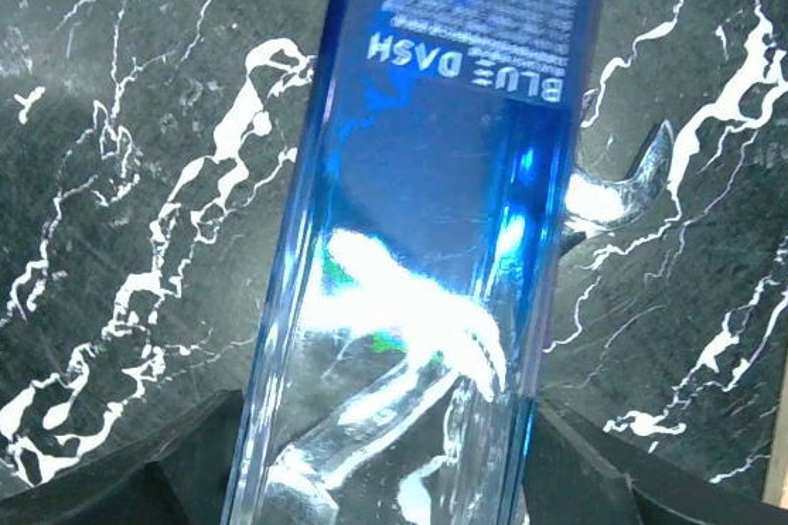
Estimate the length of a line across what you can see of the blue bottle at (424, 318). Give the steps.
True size ≈ 5.8 cm
Endpoints: (269, 289), (542, 341)
Apparent size = √((542 − 269)² + (341 − 289)²) = 278 px
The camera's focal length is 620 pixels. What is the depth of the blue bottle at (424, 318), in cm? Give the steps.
Distance = focal length × true size / apparent size = 620 × 5.8 / 278 = 12.9 cm
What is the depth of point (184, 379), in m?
0.253
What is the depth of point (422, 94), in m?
0.126
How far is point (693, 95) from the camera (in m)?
0.216
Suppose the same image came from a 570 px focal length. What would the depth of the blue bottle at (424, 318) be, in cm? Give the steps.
Distance = focal length × true size / apparent size = 570 × 5.8 / 278 = 11.9 cm
